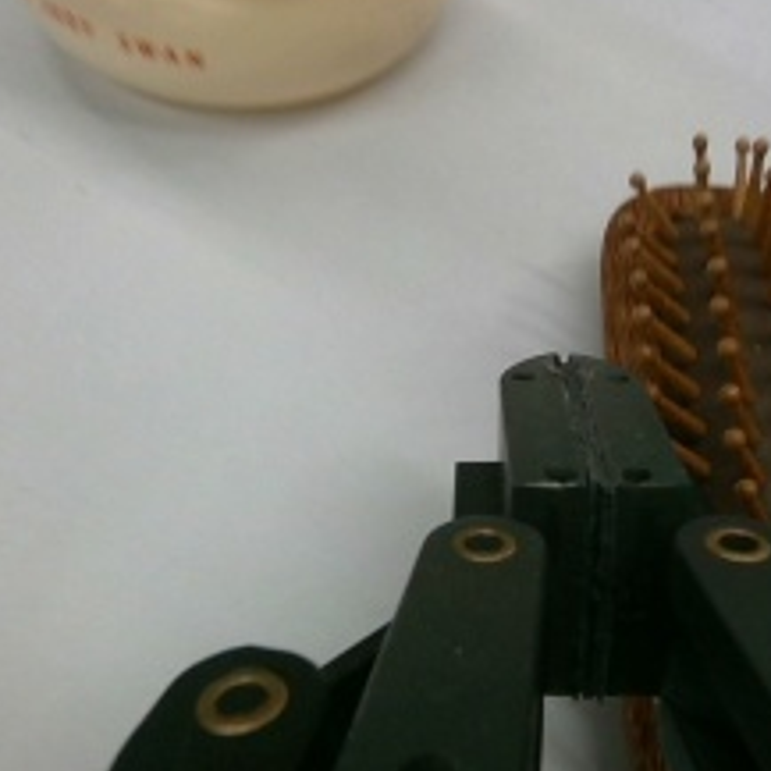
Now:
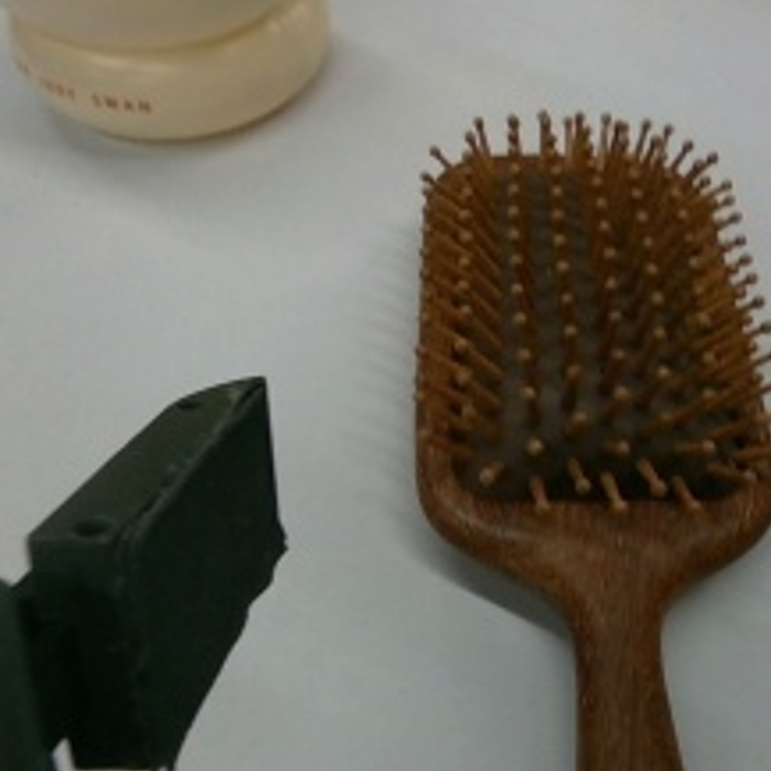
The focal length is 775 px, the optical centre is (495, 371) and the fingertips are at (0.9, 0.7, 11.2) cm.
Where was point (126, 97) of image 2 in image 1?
[167, 42]
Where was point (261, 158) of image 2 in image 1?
[350, 142]
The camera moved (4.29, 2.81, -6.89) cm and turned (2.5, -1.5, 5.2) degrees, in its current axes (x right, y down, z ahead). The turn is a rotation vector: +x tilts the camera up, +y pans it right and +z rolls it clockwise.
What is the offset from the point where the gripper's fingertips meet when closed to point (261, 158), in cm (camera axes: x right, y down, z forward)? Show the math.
Match in image 1: (350, 142)
Lens distortion: small
Without the rotation = (350, 142) rotated by (-2.5, 1.5, -5.2) degrees = (354, 192)
Shift in x = 354 - 261 = 93 px
Pixels from centre = 354 - 495 = -141 px
Depth = (focal length * move right - pixels from centre * move ahead) / shift = (775 * 4.29 - (-141) * (-6.89)) / 93 = (3324.75 - 971.49) / 93 = 2353.26 / 93 = 25.3 cm
Right of the camera = (x - centre x) * depth / focal length = (261 - 495) * 25.3 / 775 = -7.6 cm
Down from the camera = (y - centre y) * depth / focal length = (158 - 371) * 25.3 / 775 = -7.0 cm
Offset = (right, down, depth) - fingertips = (-7.6, -7.0, 25.3) - (0.9, 0.7, 11.2) = (-8.5, -7.7, 14.1) cm
Is that point where the fingertips would close? no
